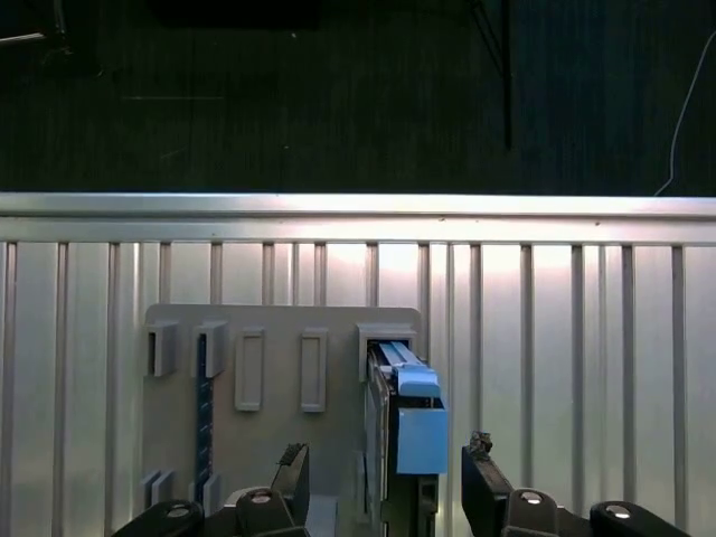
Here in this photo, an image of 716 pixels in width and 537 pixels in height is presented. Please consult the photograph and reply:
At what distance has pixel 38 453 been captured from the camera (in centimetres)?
33.2

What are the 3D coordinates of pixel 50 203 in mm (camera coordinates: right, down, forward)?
(-233, -55, 335)

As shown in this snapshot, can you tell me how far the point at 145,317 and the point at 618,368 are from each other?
1.187 ft

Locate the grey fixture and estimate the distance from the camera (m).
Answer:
(281, 337), 0.328 m

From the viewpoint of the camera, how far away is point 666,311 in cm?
34.1

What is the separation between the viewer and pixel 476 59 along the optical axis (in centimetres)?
115.8

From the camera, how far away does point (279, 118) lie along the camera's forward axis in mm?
1138

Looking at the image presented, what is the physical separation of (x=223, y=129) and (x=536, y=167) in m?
0.816

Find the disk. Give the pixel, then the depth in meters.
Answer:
[416, 442], 0.180 meters

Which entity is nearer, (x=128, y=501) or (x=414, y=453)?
(x=414, y=453)

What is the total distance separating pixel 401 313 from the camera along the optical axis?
0.333 m

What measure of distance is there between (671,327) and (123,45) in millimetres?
1322

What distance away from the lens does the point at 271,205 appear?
1.109 feet

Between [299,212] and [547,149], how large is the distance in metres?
1.020

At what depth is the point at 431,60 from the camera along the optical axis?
115.4 cm

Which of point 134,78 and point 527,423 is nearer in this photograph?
point 527,423

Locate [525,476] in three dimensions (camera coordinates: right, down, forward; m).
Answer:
(0.130, 0.155, 0.338)

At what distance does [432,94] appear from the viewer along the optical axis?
115.0 cm

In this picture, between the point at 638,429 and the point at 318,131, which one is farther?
the point at 318,131
